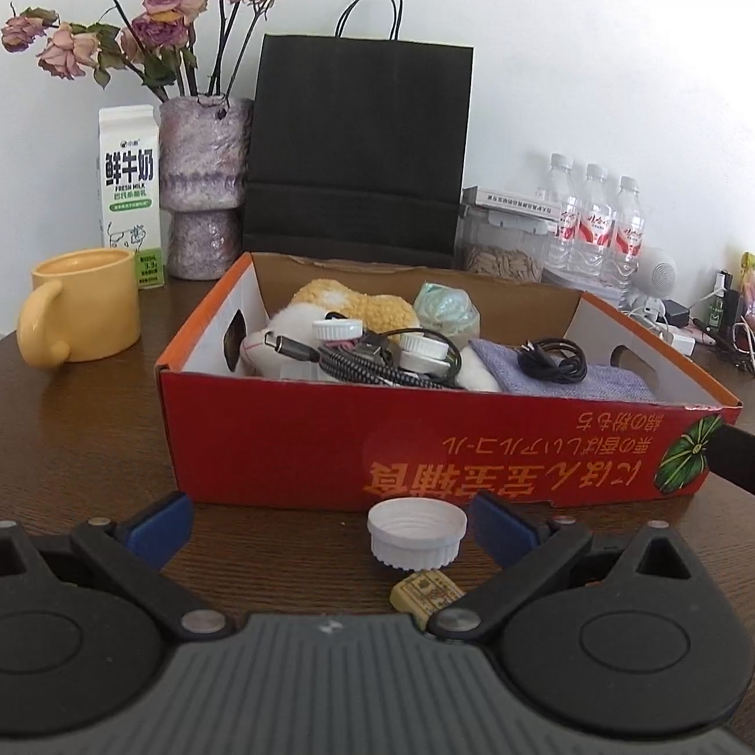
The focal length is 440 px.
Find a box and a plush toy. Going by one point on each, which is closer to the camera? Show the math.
Box: at (248, 441), depth ≈ 17.5 cm
Plush toy: at (384, 313), depth ≈ 30.7 cm
Compare the depths: 17.5 < 30.7
Closer: box
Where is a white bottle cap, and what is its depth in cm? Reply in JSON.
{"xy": [413, 533], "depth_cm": 15.8}
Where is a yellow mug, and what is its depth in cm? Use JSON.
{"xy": [81, 313], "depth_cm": 29.4}
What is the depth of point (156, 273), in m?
0.494
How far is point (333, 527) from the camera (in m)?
0.189
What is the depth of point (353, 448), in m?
0.176
